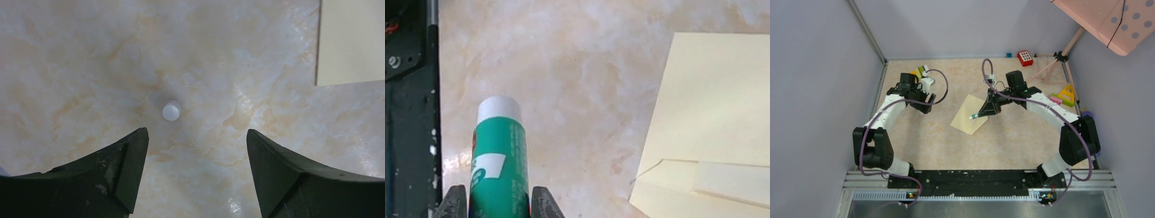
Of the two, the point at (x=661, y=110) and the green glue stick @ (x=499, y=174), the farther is the point at (x=661, y=110).
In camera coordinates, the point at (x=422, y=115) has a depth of 0.444m.
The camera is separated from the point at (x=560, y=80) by 0.380m.
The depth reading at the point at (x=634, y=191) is 0.318m.
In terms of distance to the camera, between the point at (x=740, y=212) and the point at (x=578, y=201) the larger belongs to the point at (x=578, y=201).
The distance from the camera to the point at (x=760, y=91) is 0.304m.
